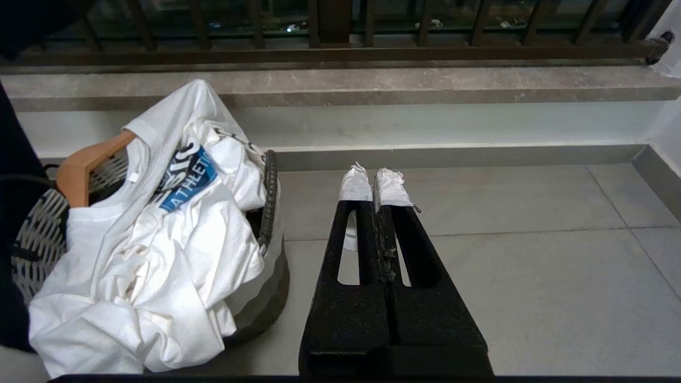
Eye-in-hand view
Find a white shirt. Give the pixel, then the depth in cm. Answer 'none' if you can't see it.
column 159, row 249, 43.7 cm

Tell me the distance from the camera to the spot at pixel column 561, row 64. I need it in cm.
84.3 cm.

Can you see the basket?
Yes.

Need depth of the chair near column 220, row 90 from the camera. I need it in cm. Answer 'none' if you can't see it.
none

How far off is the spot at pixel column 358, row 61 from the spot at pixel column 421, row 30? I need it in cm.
15.8 cm.

